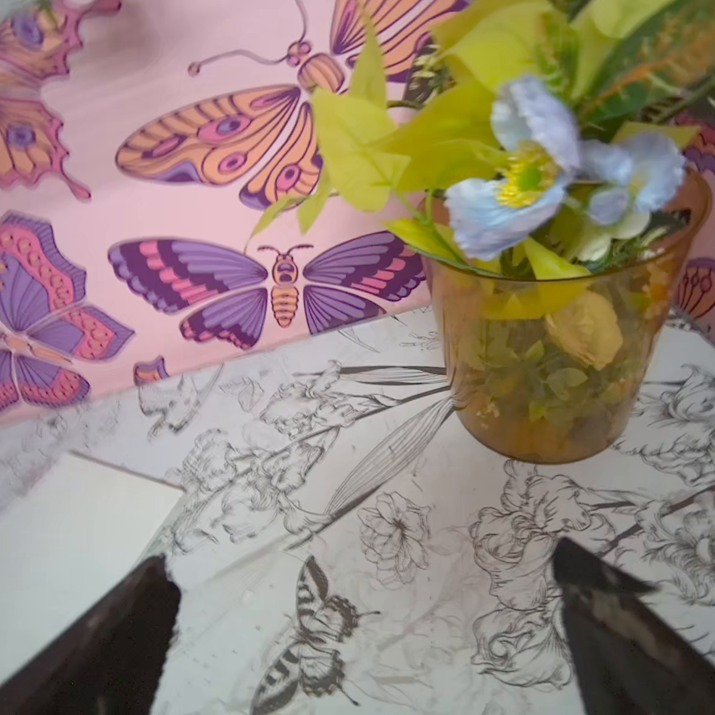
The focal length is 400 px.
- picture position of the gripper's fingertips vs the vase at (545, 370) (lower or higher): Lower.
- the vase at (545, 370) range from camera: 10 in.
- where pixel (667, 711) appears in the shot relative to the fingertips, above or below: Below.
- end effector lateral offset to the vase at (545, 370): 4 in to the right.
